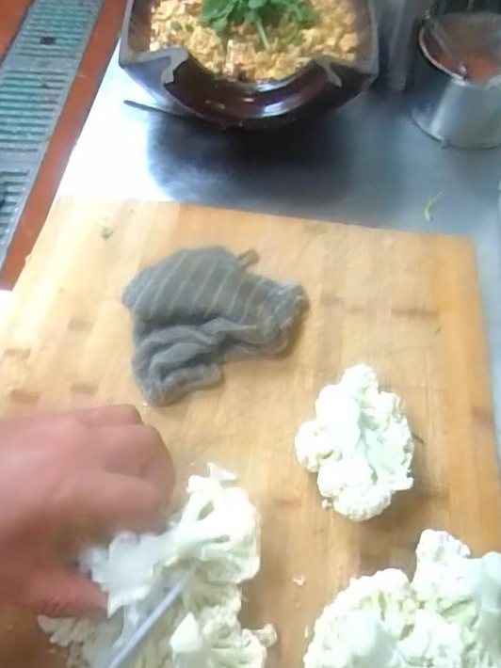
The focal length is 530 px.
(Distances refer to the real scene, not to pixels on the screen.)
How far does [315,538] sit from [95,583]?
145mm

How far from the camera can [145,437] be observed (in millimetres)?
296

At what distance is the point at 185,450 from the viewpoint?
38.2cm

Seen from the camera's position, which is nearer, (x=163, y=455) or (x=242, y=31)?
(x=163, y=455)

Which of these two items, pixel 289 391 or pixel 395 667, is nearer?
pixel 395 667

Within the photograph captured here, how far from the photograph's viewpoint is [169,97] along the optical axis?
590 mm

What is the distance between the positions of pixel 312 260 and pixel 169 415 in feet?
0.637

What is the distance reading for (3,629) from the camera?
1.023 feet

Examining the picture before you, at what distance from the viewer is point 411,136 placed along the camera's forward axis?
64.5 centimetres

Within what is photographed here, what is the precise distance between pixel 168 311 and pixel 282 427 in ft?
0.394

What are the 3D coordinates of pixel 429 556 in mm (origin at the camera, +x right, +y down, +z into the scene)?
(107, 132, 314)

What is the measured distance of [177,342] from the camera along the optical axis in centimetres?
38.1

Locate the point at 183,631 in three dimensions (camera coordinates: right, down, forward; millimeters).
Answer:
(-32, 143, 253)

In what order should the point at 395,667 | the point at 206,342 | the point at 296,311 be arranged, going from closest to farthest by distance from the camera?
the point at 395,667
the point at 206,342
the point at 296,311

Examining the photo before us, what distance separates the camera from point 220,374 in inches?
15.62

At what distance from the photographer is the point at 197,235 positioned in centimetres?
47.9

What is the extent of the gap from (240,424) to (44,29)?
2.111 m

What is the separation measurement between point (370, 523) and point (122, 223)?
1.057ft

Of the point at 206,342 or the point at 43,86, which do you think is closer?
the point at 206,342

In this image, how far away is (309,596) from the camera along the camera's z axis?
331 millimetres

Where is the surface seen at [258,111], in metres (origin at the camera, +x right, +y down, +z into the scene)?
(0.008, -0.218, 0.517)

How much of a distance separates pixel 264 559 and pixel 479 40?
66.8 cm

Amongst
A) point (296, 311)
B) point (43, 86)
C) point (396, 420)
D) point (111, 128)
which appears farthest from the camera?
point (43, 86)
